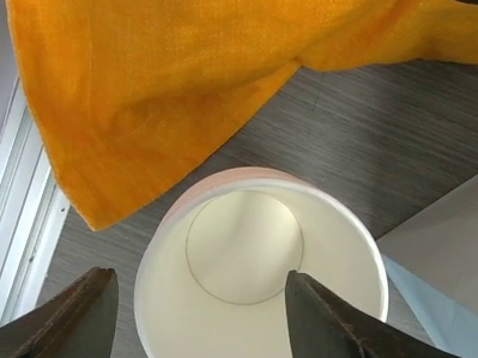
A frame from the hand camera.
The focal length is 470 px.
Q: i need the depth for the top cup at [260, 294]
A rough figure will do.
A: Around 247mm.
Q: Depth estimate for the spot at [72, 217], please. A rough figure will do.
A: Around 297mm.
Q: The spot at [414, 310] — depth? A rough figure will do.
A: Around 294mm.
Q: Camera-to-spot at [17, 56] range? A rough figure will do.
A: Around 234mm.
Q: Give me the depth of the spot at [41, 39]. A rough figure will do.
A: Around 244mm.
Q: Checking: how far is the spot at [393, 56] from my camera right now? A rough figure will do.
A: Around 261mm.
